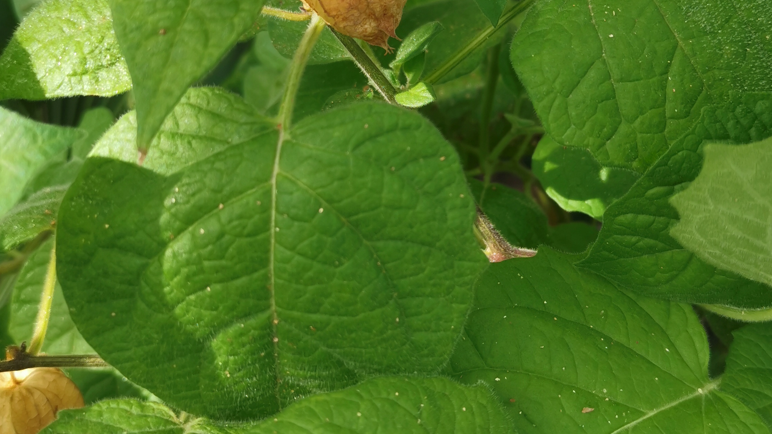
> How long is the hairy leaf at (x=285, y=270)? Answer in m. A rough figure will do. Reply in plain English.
0.09 m or so.
